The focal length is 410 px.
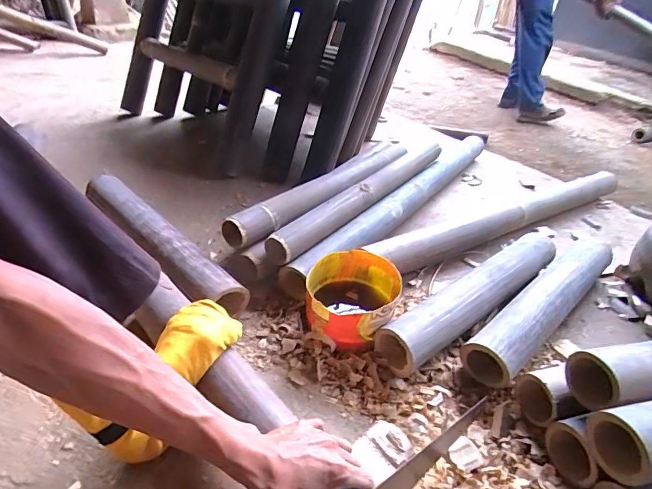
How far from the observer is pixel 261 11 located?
1073mm

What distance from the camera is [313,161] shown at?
4.415 feet

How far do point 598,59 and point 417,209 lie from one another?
5.858 ft

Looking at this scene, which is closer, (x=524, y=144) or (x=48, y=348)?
(x=48, y=348)

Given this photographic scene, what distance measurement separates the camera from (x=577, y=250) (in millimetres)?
821

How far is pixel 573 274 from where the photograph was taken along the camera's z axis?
0.719 metres

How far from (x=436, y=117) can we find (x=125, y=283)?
185.1cm

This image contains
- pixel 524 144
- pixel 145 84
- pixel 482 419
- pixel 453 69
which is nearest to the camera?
pixel 482 419

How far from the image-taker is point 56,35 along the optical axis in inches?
79.69

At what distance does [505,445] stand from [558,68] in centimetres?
217.3

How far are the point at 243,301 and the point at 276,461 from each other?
345mm

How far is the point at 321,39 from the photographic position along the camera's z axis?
44.25 inches

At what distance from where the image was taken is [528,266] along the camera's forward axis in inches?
29.69

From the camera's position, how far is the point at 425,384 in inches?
23.88

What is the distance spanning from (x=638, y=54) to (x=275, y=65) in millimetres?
1790

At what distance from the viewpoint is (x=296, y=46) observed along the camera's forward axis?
1.188 meters

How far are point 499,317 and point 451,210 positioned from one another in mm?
428

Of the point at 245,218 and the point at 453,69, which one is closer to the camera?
the point at 245,218

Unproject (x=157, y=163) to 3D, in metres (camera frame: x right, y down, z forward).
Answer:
(-0.473, -0.227, 1.153)

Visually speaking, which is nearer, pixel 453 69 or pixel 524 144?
pixel 524 144

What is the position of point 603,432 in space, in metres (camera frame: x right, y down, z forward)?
(0.306, 0.207, 0.452)

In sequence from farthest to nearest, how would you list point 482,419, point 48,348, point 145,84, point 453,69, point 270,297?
point 453,69 → point 145,84 → point 270,297 → point 482,419 → point 48,348

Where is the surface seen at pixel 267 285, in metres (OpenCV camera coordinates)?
(-0.105, 0.074, 0.742)
